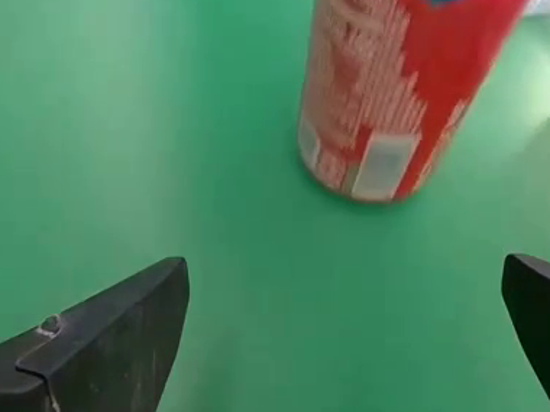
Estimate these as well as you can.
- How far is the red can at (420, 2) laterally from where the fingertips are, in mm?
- About 17 millimetres right.
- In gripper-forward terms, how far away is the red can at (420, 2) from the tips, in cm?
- Something like 3.7 centimetres.
